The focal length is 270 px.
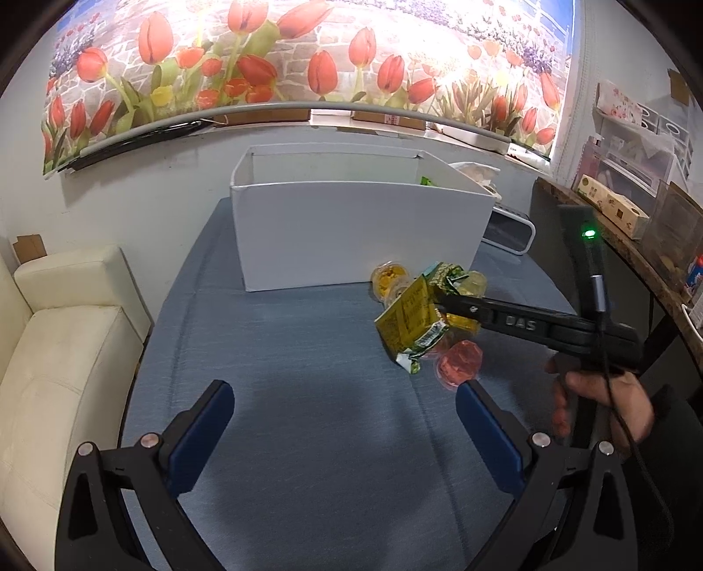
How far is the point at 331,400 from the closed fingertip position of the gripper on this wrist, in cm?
8.6

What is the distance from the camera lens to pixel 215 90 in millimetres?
361

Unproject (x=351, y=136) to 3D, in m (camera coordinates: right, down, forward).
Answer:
(0.009, -0.367, 0.515)

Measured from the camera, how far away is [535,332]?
14.4 centimetres

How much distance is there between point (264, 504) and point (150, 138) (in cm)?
69.2

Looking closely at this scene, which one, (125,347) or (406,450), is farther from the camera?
(125,347)

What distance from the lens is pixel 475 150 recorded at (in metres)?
0.557

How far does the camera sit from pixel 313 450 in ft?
0.567

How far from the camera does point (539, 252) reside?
2.697ft

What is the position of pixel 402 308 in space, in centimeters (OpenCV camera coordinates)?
(4.9, 0.5, 23.7)

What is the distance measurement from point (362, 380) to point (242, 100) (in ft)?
1.787

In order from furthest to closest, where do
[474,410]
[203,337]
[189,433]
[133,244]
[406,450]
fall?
[133,244], [203,337], [406,450], [474,410], [189,433]

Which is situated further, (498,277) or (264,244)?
(498,277)

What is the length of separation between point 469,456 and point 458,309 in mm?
124

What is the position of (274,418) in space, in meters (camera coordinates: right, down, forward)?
(-0.055, 0.087, 0.188)

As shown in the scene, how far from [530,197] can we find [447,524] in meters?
0.877

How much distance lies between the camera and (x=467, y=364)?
221 mm

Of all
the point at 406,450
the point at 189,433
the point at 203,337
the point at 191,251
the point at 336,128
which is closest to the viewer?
the point at 189,433

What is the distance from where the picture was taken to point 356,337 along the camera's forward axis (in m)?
0.253

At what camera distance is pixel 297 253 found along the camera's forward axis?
26.4cm

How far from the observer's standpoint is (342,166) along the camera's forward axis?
39.8 cm

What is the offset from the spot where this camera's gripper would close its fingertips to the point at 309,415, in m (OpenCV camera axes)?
(-0.028, 0.051, 0.062)

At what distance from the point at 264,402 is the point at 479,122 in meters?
0.759

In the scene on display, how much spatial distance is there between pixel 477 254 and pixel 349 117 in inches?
23.36

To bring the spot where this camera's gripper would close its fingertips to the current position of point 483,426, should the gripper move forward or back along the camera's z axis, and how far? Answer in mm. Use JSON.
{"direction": "back", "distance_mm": 49}

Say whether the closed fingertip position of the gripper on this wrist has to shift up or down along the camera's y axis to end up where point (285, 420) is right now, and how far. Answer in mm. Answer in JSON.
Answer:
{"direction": "down", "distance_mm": 54}

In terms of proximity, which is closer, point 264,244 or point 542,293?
point 264,244
